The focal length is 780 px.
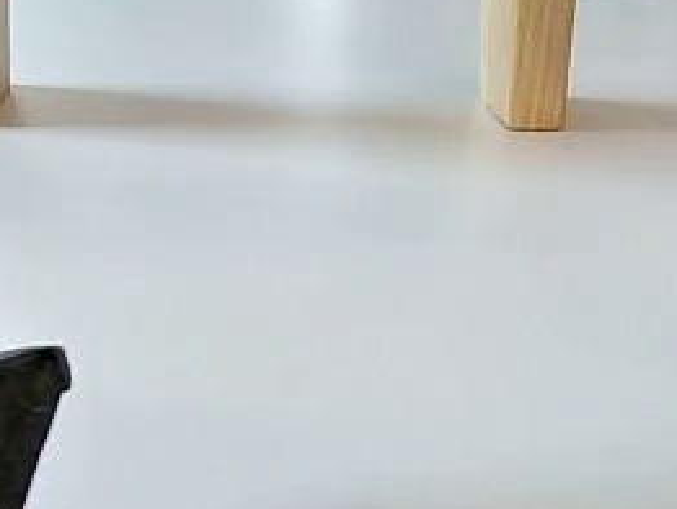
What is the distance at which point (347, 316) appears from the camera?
0.162 m

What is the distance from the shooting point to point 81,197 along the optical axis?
0.208 metres

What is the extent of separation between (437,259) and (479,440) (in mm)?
63

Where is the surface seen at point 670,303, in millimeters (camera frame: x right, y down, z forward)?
(75, 11, 168)

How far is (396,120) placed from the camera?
0.271 meters

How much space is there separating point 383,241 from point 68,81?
147 mm

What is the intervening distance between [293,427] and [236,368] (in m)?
0.020

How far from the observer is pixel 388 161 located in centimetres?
23.9

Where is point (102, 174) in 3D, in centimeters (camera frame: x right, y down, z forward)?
(-6.1, -2.0, 22.1)

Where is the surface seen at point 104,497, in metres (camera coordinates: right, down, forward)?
(-0.034, 0.036, 0.119)

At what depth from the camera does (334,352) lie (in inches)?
5.94

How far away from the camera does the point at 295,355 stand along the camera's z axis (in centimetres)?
15.0

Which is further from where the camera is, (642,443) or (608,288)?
(608,288)

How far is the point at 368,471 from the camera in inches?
4.84

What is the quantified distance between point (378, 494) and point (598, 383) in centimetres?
5.1

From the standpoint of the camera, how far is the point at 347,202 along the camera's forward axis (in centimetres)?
21.1

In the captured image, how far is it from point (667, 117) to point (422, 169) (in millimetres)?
117

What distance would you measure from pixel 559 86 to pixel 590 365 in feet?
0.444

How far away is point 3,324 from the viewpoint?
15.8 centimetres
